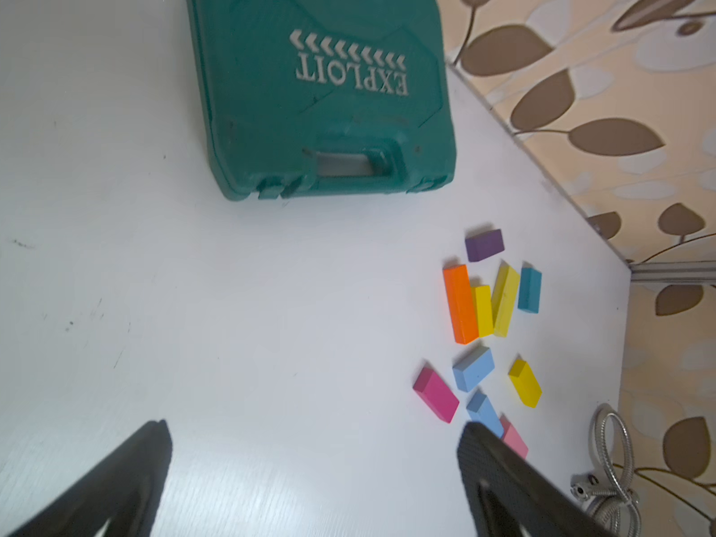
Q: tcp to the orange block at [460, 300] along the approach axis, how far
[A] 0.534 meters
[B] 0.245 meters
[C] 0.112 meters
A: B
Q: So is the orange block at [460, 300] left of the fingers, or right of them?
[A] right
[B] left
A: A
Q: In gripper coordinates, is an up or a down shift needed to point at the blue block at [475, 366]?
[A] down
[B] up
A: A
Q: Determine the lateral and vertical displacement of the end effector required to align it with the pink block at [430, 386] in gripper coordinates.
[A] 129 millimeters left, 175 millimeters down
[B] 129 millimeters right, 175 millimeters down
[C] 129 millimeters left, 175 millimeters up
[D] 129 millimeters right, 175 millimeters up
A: B
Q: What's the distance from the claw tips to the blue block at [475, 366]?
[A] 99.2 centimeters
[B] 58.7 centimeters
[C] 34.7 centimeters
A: C
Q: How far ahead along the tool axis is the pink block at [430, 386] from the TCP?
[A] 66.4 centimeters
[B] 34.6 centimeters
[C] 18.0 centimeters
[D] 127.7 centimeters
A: C
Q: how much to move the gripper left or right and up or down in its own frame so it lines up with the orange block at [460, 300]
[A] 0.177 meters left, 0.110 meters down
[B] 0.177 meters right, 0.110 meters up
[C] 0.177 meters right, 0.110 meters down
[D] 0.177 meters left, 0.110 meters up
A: C
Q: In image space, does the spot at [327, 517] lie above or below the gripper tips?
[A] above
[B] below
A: B
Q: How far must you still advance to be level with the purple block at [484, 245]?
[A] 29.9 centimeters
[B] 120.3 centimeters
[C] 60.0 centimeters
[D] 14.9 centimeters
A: A
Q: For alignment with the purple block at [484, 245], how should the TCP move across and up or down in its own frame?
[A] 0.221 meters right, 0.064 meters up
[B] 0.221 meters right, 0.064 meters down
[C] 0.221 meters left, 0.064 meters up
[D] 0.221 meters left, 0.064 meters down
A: B
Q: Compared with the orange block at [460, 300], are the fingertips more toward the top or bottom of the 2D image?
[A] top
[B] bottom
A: B
